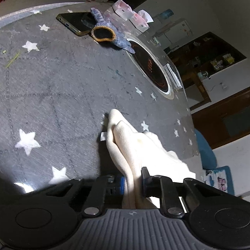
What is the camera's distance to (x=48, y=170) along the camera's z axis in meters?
0.110

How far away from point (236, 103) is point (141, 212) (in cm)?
274.9

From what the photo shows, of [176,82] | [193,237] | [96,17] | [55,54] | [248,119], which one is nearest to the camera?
[193,237]

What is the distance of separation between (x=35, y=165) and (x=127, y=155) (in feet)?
0.293

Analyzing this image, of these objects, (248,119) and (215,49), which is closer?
(248,119)

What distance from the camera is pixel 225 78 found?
2293mm

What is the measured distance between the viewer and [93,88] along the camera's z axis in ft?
0.667

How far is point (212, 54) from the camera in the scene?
9.862ft

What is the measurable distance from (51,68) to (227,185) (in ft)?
6.119

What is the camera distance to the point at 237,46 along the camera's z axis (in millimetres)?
2360

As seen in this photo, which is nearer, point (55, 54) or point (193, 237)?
point (193, 237)

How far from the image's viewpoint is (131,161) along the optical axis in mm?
139

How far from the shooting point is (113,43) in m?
0.299

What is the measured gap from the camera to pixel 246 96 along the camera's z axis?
1.794 m

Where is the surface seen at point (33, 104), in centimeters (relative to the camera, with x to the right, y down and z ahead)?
(-9.4, -2.3, 12.5)

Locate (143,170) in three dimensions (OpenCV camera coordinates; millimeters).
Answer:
(17, 43, 131)

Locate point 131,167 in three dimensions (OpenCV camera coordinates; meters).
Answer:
(0.006, 0.042, 0.136)

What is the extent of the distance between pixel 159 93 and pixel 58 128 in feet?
1.103

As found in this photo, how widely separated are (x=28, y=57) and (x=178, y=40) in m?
4.774

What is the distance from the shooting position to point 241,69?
2.027 m

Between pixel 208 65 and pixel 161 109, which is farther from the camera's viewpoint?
pixel 208 65

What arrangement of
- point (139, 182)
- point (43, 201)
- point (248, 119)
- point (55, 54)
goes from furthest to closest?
point (248, 119)
point (55, 54)
point (139, 182)
point (43, 201)

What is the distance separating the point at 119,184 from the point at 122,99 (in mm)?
170
